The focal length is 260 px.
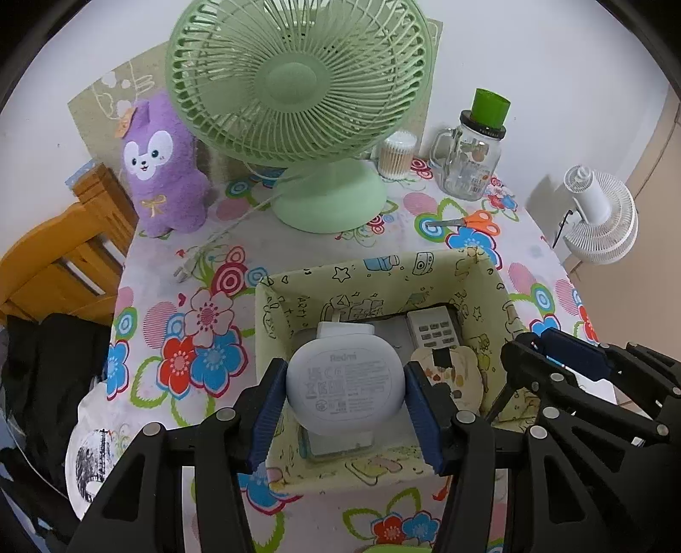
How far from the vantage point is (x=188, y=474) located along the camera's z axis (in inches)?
7.45

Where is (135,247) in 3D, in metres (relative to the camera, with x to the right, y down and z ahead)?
(-0.349, -0.083, 0.331)

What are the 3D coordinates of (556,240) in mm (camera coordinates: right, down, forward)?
(598, -158, 537)

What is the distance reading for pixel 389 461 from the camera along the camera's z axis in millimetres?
148

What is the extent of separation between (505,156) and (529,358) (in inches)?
23.36

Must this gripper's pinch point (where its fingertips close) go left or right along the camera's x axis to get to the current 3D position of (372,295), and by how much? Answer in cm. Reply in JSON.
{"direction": "right", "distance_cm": 2.5}

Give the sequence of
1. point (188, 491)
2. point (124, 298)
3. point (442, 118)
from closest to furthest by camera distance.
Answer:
point (188, 491) < point (124, 298) < point (442, 118)

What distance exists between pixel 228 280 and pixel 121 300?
189 millimetres

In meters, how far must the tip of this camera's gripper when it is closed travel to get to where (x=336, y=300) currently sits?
0.089

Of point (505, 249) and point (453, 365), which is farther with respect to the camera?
point (505, 249)

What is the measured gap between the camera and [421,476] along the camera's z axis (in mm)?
121

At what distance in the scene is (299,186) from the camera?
1.136 ft

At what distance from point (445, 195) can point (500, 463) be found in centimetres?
41.0

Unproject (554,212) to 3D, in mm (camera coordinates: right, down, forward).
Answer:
(779, -312, 692)

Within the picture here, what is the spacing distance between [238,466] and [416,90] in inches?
10.36

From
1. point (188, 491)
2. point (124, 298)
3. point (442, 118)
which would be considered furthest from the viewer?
point (442, 118)

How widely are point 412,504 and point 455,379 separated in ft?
0.428

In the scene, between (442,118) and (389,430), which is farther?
(442,118)

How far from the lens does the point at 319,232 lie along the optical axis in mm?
336

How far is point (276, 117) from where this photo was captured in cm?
15.8

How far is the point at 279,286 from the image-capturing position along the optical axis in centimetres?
19.3

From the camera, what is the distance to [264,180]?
396 mm

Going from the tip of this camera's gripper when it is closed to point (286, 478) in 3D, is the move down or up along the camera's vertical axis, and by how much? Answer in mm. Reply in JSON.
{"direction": "down", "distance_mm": 76}

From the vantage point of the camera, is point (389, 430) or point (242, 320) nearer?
point (389, 430)

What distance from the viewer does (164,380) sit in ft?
0.780

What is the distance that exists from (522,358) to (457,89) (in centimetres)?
46.3

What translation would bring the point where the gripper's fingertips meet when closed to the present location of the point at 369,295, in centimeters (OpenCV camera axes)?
(2.3, -3.6, 8.9)
